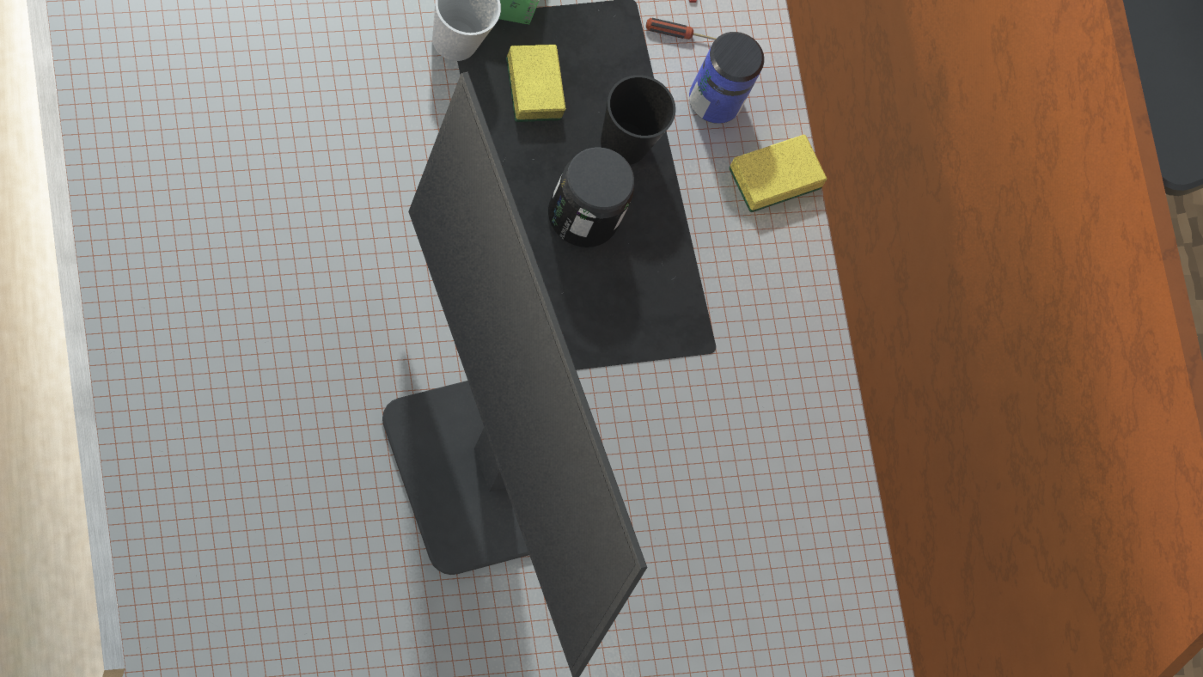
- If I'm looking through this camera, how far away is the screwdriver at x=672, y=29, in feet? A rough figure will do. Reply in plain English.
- Maybe 17 ft.
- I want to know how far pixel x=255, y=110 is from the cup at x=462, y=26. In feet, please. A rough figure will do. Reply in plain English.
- Best guess: 1 ft.
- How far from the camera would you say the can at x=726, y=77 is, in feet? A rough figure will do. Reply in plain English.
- Maybe 16 ft.
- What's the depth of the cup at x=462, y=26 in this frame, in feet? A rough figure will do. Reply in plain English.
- Maybe 16 ft.
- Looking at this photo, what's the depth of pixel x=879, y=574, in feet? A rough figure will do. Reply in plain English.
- 16 ft, roughly.
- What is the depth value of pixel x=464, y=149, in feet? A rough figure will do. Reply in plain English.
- Somewhere near 15 ft.
